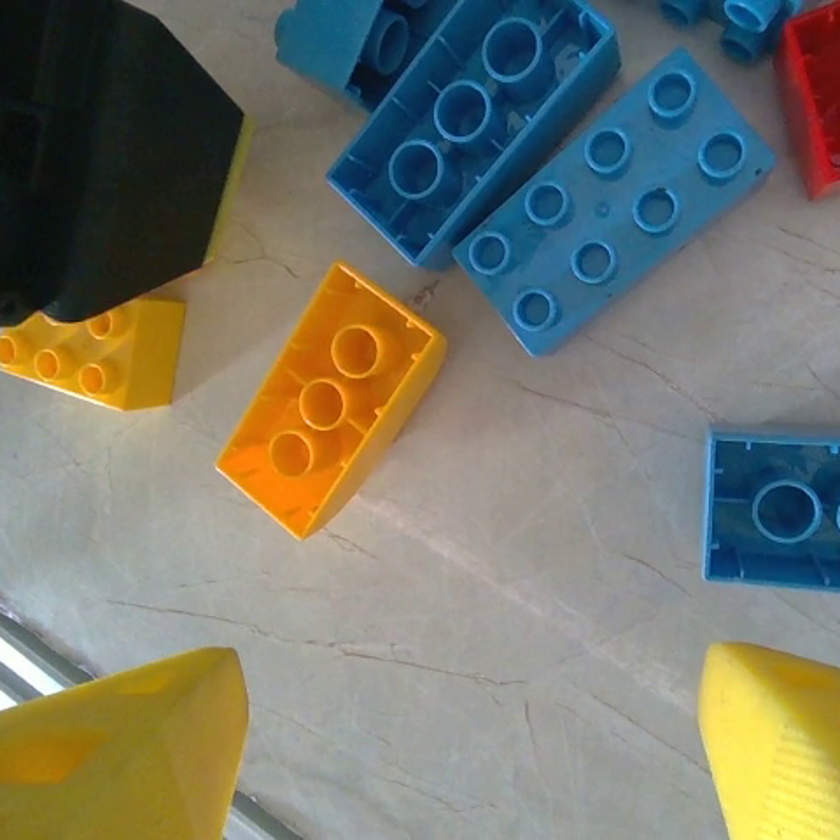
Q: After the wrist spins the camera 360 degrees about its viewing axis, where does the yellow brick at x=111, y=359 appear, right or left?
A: Left.
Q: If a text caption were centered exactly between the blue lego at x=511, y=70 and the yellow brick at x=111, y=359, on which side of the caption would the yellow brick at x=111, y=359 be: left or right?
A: Left.
